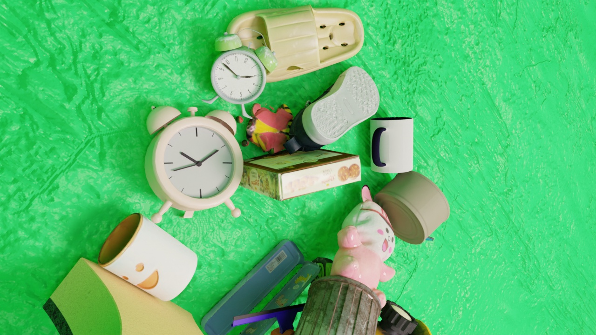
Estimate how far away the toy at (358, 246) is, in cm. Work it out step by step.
Endpoints: (364, 186), (382, 306)
Real size: about 21.9 cm
Apparent size = sqrt((382 - 364)^2 + (306 - 186)^2) = 121 px
Focal length: about 430 px
Depth = focal length * real size / apparent size = 430 * 21.9 / 121 = 77.8 cm
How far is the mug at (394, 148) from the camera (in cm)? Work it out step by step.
Endpoints: (391, 117), (391, 173)
Real size: about 10.4 cm
Apparent size = 173 - 117 = 56 px
Depth = focal length * real size / apparent size = 430 * 10.4 / 56 = 79.9 cm
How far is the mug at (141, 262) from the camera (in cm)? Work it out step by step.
Endpoints: (110, 233), (186, 286)
Real size: about 12.8 cm
Apparent size = sqrt((186 - 110)^2 + (286 - 233)^2) = 93 px
Depth = focal length * real size / apparent size = 430 * 12.8 / 93 = 59.2 cm
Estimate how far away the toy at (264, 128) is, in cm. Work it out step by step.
Endpoints: (283, 104), (269, 153)
Real size: about 8.3 cm
Apparent size = sqrt((283 - 269)^2 + (153 - 104)^2) = 51 px
Depth = focal length * real size / apparent size = 430 * 8.3 / 51 = 70.0 cm
